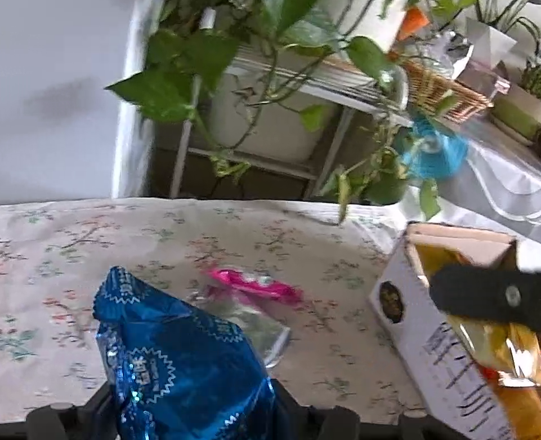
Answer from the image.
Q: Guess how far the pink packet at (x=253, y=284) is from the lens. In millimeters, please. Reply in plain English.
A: The camera sees the pink packet at (x=253, y=284) at a depth of 306mm.
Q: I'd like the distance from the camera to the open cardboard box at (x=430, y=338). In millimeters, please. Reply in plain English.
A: Along the camera's viewing axis, the open cardboard box at (x=430, y=338) is 302mm out.
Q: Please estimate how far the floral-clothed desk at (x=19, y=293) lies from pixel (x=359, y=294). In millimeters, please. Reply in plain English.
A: From the floral-clothed desk at (x=19, y=293) to pixel (x=359, y=294) it is 305mm.
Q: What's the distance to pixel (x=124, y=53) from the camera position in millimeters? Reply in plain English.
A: The distance between the lens and pixel (x=124, y=53) is 334mm.
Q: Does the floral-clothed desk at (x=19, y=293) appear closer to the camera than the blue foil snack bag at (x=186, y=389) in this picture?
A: No.
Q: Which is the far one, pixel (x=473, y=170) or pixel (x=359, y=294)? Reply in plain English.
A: Of the pair pixel (x=473, y=170) and pixel (x=359, y=294), the one farther out is pixel (x=473, y=170).
